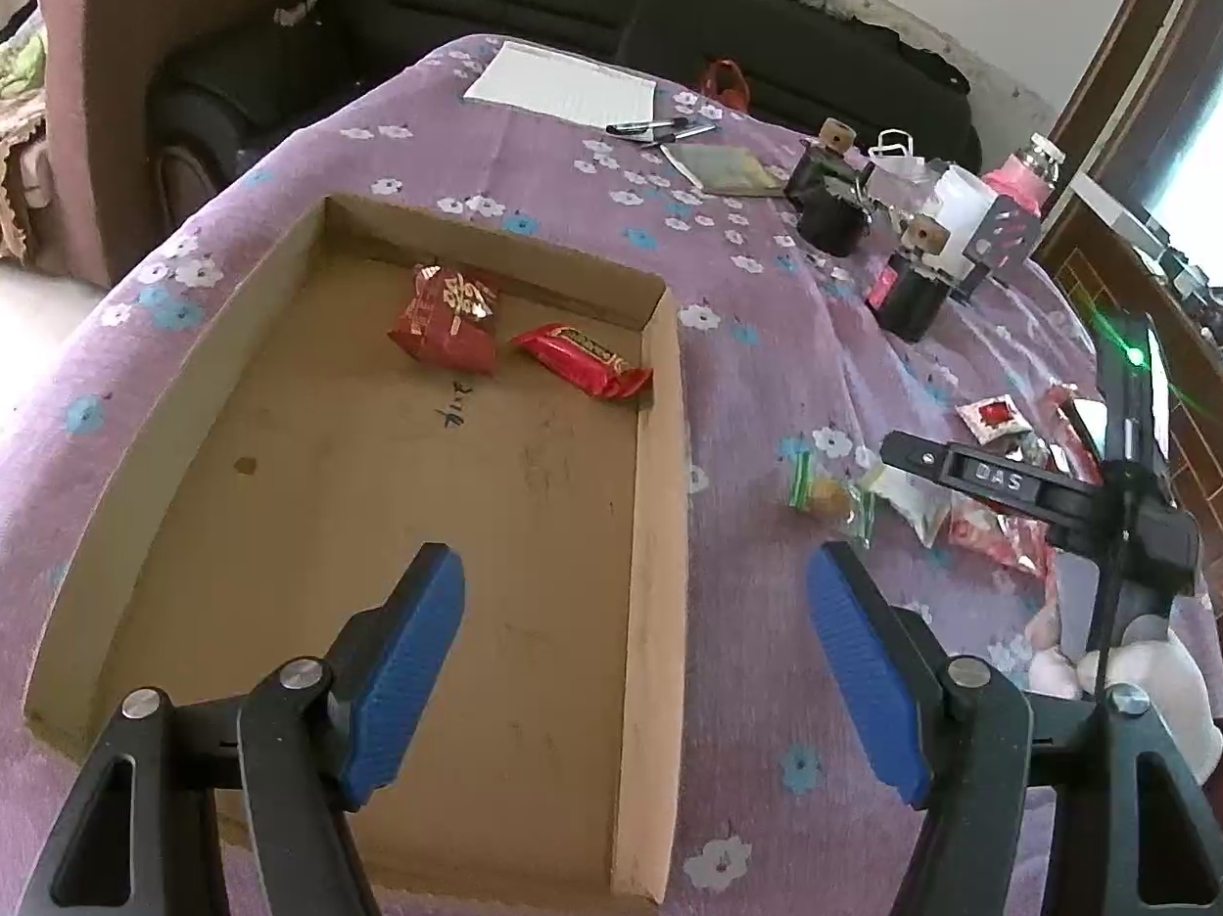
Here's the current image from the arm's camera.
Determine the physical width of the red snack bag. ~4.6 centimetres
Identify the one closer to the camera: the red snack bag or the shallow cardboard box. the shallow cardboard box
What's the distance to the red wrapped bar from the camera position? ~29.7 centimetres
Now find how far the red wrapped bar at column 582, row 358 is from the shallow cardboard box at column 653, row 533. ~9.9 centimetres
